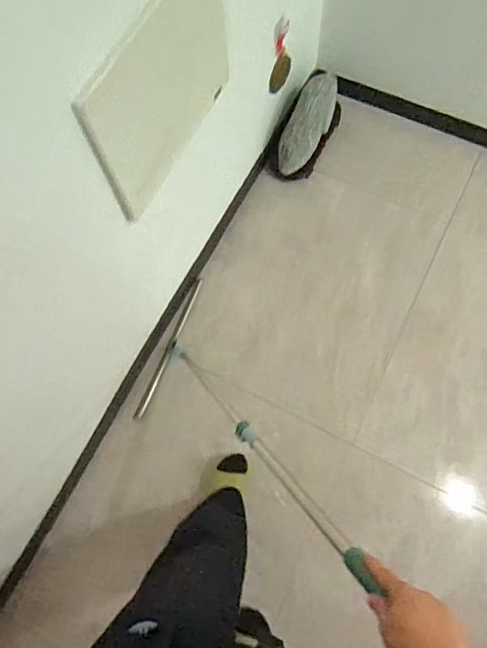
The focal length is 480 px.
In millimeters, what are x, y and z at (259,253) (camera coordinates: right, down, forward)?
(50, -224, 1535)

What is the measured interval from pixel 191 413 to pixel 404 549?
0.67m

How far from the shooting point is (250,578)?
123.1 cm

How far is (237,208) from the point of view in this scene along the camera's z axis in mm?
1593

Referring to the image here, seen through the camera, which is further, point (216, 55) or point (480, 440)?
point (480, 440)

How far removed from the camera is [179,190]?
1.30 meters

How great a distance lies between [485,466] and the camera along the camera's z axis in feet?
4.29

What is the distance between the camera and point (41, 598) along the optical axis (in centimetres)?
122.7

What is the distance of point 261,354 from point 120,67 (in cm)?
88.1

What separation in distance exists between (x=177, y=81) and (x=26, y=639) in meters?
1.33

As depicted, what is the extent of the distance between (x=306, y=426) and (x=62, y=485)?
67.6 cm

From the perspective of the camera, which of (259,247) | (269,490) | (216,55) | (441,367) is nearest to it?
(216,55)

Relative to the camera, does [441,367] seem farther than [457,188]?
No

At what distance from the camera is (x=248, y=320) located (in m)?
1.47

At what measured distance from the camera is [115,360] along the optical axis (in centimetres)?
130.5

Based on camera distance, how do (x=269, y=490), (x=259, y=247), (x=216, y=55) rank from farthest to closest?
1. (x=259, y=247)
2. (x=269, y=490)
3. (x=216, y=55)

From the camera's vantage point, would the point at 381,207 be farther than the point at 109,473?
Yes

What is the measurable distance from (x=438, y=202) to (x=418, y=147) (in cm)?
21.1

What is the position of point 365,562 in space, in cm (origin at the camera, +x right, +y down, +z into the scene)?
(15.0, 29.5, 59.4)

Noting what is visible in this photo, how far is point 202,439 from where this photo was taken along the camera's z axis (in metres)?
1.39

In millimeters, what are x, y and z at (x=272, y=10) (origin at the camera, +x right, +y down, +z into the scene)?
(75, -806, 1237)

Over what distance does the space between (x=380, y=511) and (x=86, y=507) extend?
793mm

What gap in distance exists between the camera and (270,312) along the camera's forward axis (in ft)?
4.83
